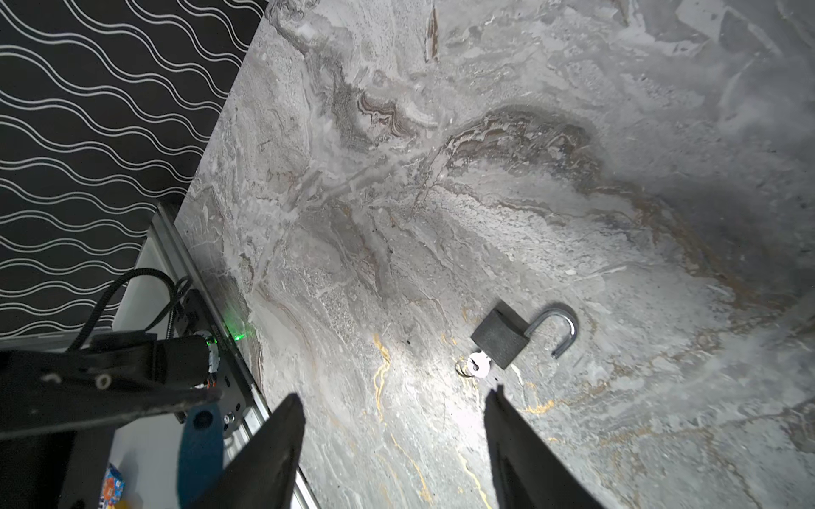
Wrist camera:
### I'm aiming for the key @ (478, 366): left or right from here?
Right

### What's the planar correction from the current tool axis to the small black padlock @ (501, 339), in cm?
Right: 8.0 cm, down: 6.1 cm

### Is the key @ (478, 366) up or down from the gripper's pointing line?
Down

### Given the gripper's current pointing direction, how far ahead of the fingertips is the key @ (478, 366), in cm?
9.5 cm

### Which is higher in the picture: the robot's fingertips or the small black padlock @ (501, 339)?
The small black padlock @ (501, 339)

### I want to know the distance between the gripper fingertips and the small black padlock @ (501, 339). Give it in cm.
13.7 cm

